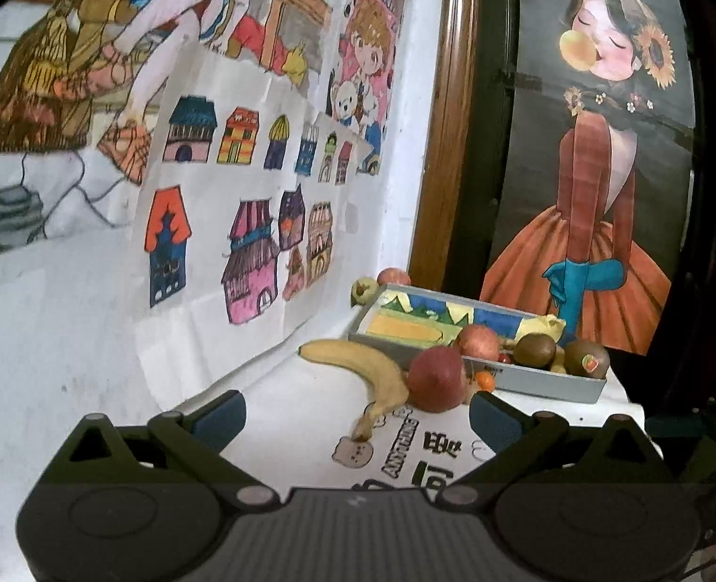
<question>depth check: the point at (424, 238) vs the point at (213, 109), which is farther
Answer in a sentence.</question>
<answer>Between the point at (213, 109) and the point at (424, 238), the one that lies farther from the camera is the point at (424, 238).</answer>
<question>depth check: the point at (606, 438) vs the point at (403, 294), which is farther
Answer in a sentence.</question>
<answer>Between the point at (403, 294) and the point at (606, 438), the one that lies farther from the camera is the point at (403, 294).</answer>
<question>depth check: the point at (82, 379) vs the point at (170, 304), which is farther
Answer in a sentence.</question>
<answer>Between the point at (170, 304) and the point at (82, 379), the one that lies farther from the camera is the point at (170, 304).</answer>
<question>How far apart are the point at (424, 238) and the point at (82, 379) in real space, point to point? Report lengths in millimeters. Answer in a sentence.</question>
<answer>A string stretched from the point at (424, 238) to the point at (82, 379) would measure 653 mm.</answer>
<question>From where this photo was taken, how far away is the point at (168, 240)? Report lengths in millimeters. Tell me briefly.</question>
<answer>The depth of the point at (168, 240) is 214 mm.</answer>
